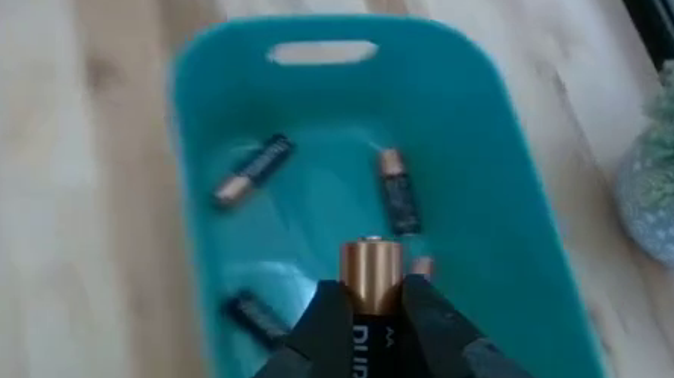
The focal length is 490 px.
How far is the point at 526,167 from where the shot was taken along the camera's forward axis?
216 millimetres

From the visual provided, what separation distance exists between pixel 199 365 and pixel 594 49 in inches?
13.92

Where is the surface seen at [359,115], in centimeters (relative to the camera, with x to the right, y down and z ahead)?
(1.2, -3.9, 27.1)

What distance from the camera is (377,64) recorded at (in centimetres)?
23.8

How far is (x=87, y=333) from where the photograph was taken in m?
0.21

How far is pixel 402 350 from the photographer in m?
0.07

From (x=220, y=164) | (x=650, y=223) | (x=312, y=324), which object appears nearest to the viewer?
(x=312, y=324)

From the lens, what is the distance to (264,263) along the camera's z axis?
0.24 meters

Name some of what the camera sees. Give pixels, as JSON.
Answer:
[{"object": "black-and-copper battery", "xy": [368, 325]}]

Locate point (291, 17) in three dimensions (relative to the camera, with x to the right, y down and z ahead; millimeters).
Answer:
(-19, -69, 202)

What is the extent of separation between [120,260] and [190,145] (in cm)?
6.5

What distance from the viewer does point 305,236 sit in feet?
0.83

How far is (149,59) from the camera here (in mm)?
264

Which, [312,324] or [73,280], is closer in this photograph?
[312,324]

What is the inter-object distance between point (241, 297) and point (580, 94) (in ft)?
0.92

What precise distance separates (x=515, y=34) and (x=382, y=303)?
32.0 centimetres

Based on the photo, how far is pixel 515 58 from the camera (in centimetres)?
35.3

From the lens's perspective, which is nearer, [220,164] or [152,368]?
[152,368]
